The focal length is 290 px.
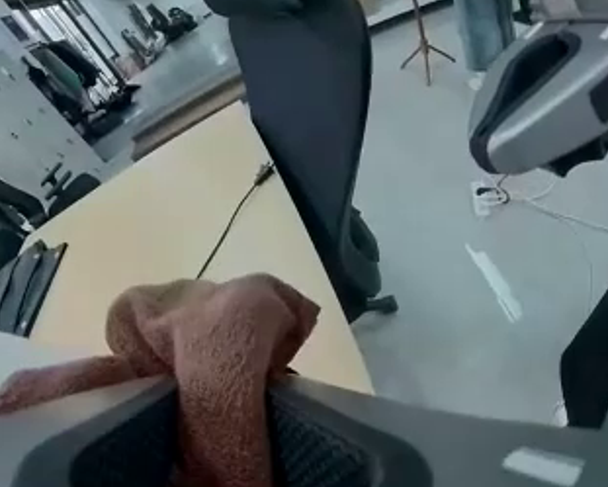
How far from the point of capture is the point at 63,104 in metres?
2.497

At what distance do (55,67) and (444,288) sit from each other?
4.175 metres

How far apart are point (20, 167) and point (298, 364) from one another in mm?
2828

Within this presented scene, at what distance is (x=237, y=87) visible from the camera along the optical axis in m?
2.590

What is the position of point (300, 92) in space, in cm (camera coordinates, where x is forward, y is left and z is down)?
(45.9, -0.3, -24.6)

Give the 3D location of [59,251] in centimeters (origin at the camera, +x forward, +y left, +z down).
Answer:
(64.6, 68.3, 3.0)

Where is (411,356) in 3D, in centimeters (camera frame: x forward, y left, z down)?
(102.0, -38.3, 38.7)

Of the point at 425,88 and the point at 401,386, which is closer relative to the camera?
the point at 401,386

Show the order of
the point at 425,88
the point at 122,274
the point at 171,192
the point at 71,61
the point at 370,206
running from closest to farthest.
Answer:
the point at 122,274 → the point at 171,192 → the point at 370,206 → the point at 425,88 → the point at 71,61

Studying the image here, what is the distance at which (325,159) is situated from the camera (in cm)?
47.0

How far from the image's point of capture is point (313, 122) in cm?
45.8

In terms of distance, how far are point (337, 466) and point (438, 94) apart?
219.5 centimetres

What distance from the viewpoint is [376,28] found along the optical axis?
267.4 centimetres

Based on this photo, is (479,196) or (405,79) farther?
(405,79)

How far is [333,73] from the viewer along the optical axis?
35.9cm

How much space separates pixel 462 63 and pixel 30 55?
168.29 inches

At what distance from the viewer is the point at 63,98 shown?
2.472m

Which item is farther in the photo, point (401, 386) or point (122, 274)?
point (401, 386)

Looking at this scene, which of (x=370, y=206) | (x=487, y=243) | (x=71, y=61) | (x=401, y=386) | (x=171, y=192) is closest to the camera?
(x=171, y=192)

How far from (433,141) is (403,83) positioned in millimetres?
698

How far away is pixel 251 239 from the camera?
1.525 feet

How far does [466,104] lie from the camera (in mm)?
1686

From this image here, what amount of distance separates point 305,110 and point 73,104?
3.729 m
